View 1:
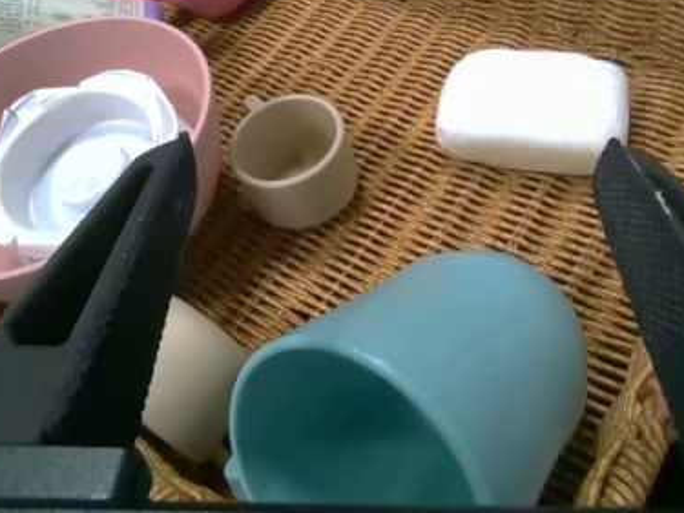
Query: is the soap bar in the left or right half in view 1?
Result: right
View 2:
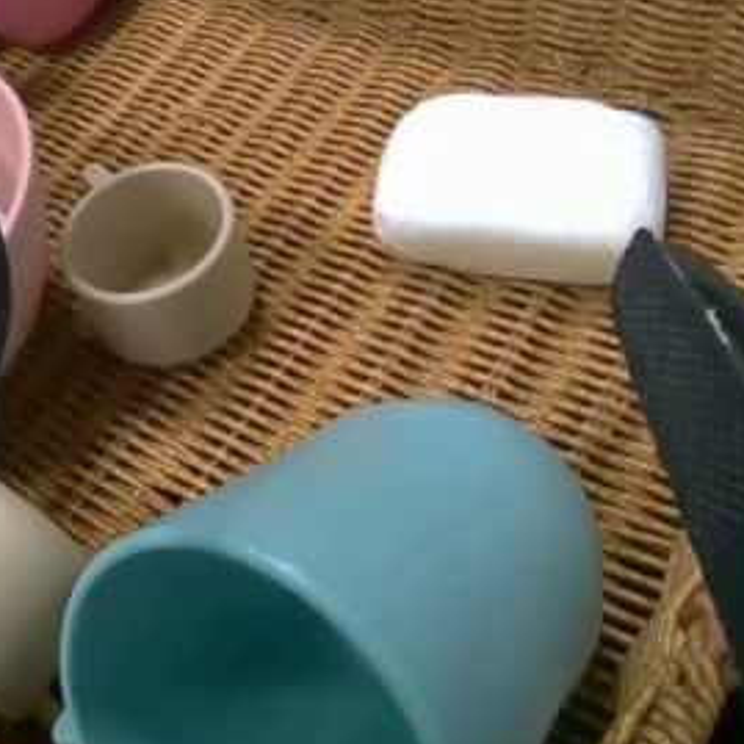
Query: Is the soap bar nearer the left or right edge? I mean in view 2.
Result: right
